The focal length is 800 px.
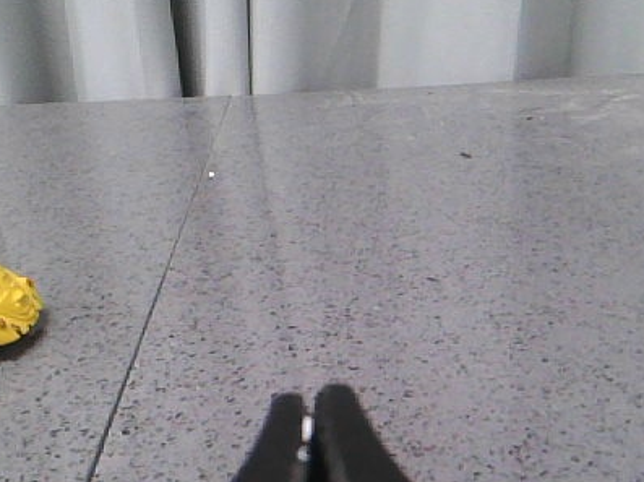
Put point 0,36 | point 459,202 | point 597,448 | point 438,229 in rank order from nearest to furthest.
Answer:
point 597,448, point 438,229, point 459,202, point 0,36

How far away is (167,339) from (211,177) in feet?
0.616

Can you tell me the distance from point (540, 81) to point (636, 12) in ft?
0.335

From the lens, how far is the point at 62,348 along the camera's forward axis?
319 mm

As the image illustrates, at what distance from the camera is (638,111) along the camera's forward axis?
1.907ft

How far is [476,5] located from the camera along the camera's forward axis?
67.1 cm

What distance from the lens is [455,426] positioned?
0.867 feet

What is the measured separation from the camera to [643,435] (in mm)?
257

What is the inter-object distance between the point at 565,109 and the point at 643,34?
0.502 ft

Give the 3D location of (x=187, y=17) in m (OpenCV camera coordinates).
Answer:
(-0.114, -0.190, 0.675)

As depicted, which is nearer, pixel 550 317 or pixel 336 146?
pixel 550 317

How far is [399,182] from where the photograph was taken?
18.54 inches

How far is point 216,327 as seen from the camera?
0.328m

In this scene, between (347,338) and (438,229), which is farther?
(438,229)

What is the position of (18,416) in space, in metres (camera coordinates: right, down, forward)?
(-0.106, 0.061, 0.279)

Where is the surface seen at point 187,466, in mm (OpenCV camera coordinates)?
(-42, 71, 251)

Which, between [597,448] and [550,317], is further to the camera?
[550,317]

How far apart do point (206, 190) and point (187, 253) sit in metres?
0.086

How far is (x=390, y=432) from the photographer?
0.262 m

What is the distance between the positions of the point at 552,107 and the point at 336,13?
0.673 feet

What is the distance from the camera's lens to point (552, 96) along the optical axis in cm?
62.6

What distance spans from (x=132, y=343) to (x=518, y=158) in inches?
11.21

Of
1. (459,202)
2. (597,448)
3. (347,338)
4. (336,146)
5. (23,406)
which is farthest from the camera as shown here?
(336,146)
